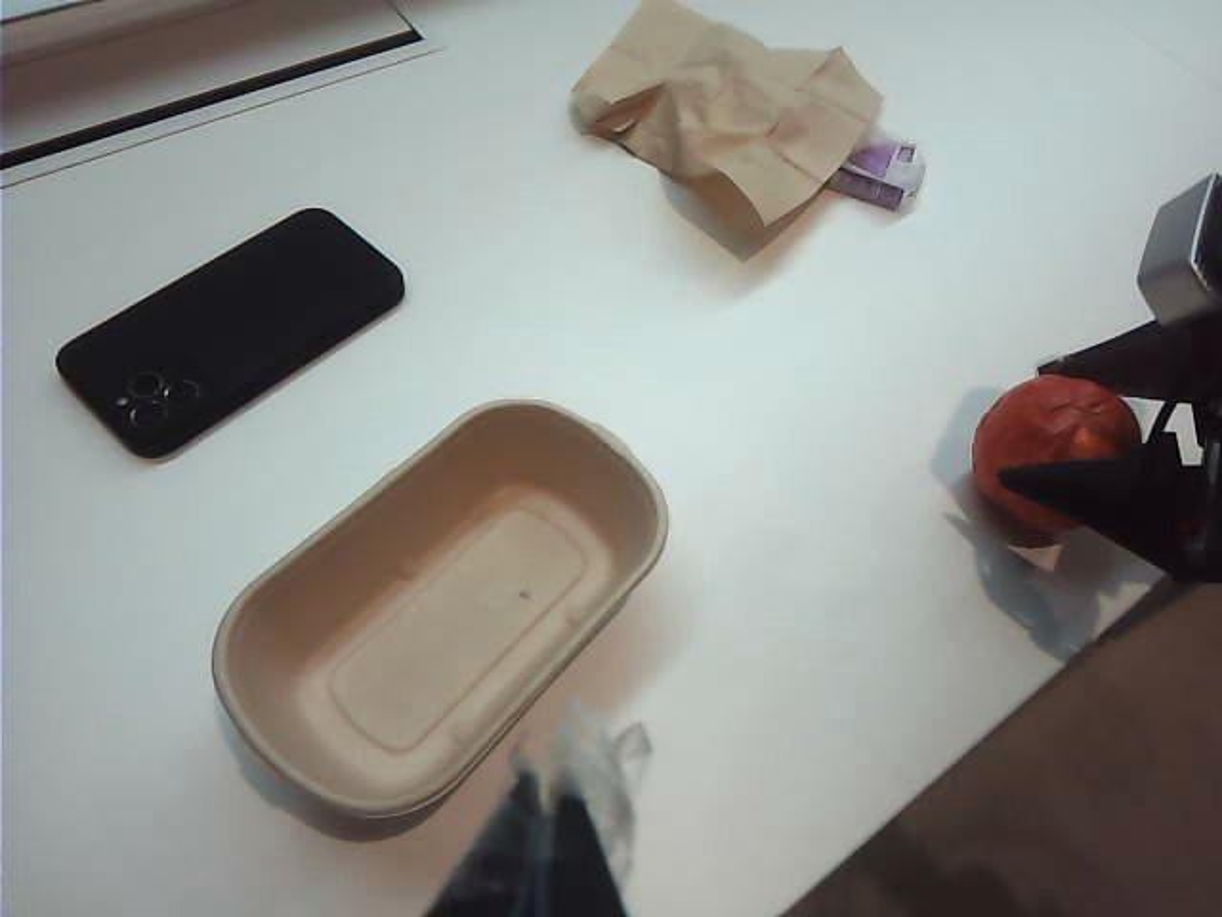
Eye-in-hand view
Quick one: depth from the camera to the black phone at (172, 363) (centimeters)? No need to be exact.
Approximately 44 centimeters.
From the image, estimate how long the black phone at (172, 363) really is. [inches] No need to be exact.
That's around 6 inches.
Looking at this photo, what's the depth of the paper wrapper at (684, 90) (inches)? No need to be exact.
It's roughly 22 inches from the lens.
